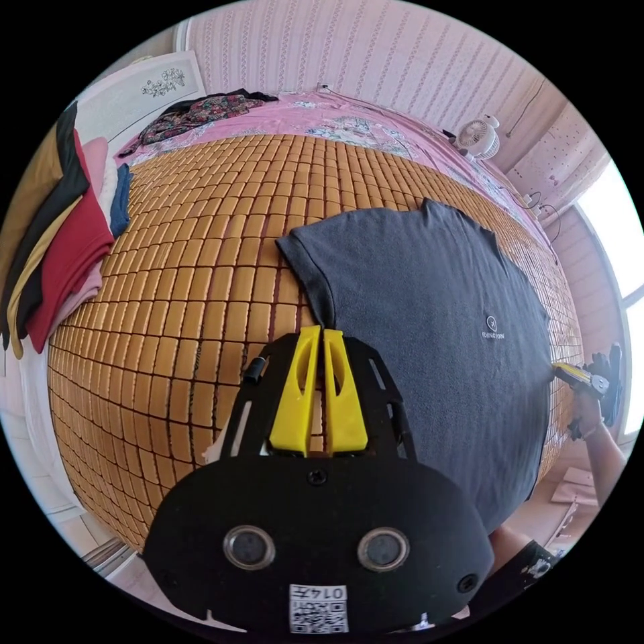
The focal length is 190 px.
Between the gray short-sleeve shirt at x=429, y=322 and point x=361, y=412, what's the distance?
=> 0.201 metres
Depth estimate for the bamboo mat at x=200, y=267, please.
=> 0.196 metres
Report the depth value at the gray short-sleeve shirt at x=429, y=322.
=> 0.225 metres
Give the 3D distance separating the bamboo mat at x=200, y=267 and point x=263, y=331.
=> 0.117 metres
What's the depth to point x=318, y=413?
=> 0.162 metres
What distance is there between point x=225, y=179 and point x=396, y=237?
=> 0.311 metres
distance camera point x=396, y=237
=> 0.256 metres
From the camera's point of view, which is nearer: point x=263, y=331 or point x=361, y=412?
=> point x=361, y=412
